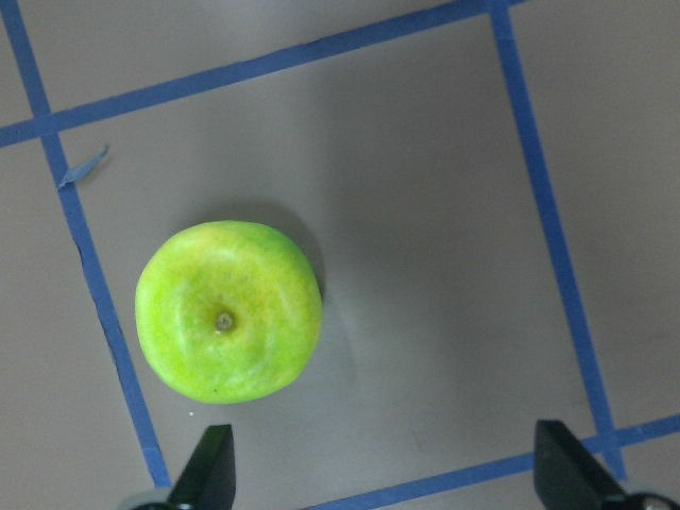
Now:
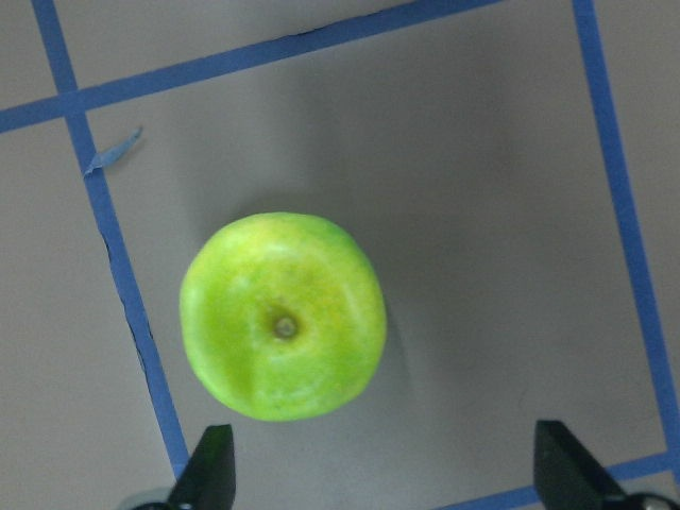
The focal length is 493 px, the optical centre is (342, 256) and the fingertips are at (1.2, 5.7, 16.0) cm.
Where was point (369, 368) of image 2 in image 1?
[299, 357]
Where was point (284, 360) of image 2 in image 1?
[222, 350]
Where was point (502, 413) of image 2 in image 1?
[439, 399]
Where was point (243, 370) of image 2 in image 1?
[187, 358]
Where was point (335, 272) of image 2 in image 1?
[268, 273]
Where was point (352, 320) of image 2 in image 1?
[283, 315]
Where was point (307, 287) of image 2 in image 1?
[243, 286]
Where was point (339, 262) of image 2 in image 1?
[272, 265]
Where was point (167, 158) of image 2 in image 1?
[131, 173]
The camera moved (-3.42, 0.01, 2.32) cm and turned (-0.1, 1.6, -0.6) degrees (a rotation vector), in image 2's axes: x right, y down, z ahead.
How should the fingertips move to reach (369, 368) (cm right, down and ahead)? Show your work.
Same point in image 1: (299, 357)
Lens distortion: small
Without the rotation = (299, 357) rotated by (0.1, -1.6, 0.6) degrees = (284, 356)
Shift in x = 284 - 369 = -85 px
Pixels from centre = 284 - 342 = -58 px
Depth = (focal length * move right - pixels from centre * move ahead) / shift = (493 * (-3.42) - (-58) * 2.32) / (-85) = (-1686.06 - (-134.56)) / (-85) = -1551.5 / (-85) = 18.3 cm
Right of the camera = (x - centre x) * depth / focal length = (369 - 342) * 18.3 / 493 = 1.0 cm
Down from the camera = (y - centre y) * depth / focal length = (368 - 256) * 18.3 / 493 = 4.2 cm
Offset = (right, down, depth) - fingertips = (1.0, 4.2, 18.3) - (1.2, 5.7, 16.0) = (-0.2, -1.5, 2.3) cm
Would closing now pinch that exact spot? no
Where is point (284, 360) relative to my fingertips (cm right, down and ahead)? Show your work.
Same point in image 1: (222, 350)
Lens distortion: small
Without the rotation = (222, 350) rotated by (0.1, -1.6, 0.6) degrees = (206, 348)
Shift in x = 206 - 284 = -78 px
Pixels from centre = 206 - 342 = -136 px
Depth = (focal length * move right - pixels from centre * move ahead) / shift = (493 * (-3.42) - (-136) * 2.32) / (-78) = (-1686.06 - (-315.52)) / (-78) = -1370.54 / (-78) = 17.6 cm
Right of the camera = (x - centre x) * depth / focal length = (284 - 342) * 17.6 / 493 = -2.1 cm
Down from the camera = (y - centre y) * depth / focal length = (360 - 256) * 17.6 / 493 = 3.7 cm
Offset = (right, down, depth) - fingertips = (-2.1, 3.7, 17.6) - (1.2, 5.7, 16.0) = (-3.3, -2.0, 1.6) cm
Would closing now pinch that exact spot? no
